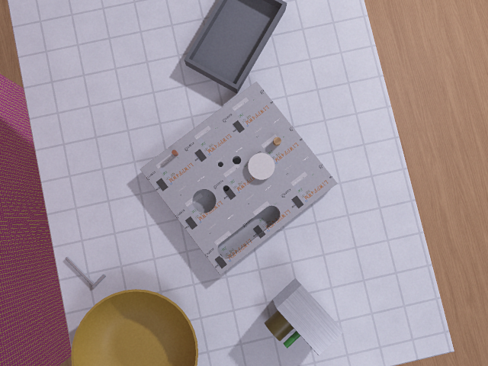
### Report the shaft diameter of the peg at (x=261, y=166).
4cm

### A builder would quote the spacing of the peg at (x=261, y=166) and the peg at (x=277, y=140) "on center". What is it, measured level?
4cm

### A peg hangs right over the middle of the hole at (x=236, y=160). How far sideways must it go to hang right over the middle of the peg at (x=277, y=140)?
6cm

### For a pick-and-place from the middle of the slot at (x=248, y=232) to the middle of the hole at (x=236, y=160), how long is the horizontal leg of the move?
10cm

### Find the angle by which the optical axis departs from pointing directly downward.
5 deg

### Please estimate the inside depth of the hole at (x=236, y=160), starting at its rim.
2cm

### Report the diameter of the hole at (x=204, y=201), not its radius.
3cm

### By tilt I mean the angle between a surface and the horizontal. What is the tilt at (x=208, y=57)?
0 deg

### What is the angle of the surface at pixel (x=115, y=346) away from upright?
89 deg

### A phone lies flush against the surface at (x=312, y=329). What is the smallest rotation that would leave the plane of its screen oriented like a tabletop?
0 deg

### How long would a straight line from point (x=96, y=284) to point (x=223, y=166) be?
23cm

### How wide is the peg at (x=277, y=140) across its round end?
1cm

